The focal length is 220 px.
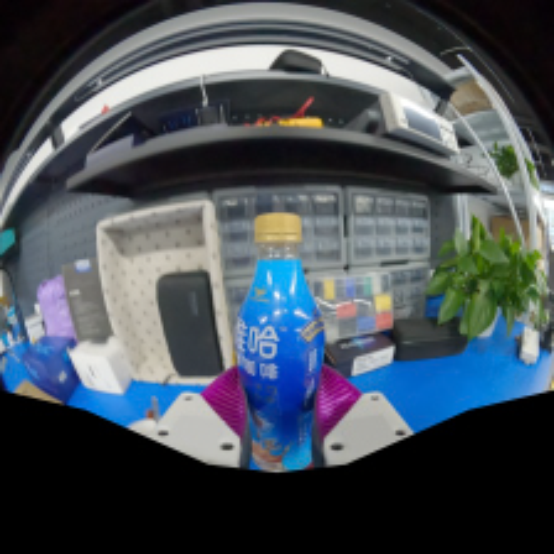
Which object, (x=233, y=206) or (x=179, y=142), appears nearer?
(x=179, y=142)

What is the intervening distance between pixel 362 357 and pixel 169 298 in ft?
1.234

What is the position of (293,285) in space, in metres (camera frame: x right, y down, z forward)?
(0.007, 0.005, 0.101)

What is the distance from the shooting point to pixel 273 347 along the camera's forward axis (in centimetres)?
9.4

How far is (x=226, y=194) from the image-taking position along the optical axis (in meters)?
0.414

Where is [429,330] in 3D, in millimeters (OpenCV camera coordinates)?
(340, 123, 387)

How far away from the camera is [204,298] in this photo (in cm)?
35.4

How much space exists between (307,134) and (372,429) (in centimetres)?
35.6

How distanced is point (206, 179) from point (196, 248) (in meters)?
0.252

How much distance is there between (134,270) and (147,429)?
343 mm

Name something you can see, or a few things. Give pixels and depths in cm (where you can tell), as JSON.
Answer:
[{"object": "blue plastic bottle", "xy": [278, 347], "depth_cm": 9.3}, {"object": "black case", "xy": [186, 317], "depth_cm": 35.6}, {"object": "green plant", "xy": [488, 278]}, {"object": "blue table", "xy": [458, 379]}]

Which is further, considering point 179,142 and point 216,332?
point 216,332

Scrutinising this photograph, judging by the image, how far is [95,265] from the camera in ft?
1.177

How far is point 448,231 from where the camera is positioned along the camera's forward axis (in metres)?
0.677

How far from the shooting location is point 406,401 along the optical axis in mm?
279

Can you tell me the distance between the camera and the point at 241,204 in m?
0.428

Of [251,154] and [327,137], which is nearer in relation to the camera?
[327,137]

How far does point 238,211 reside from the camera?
16.98 inches
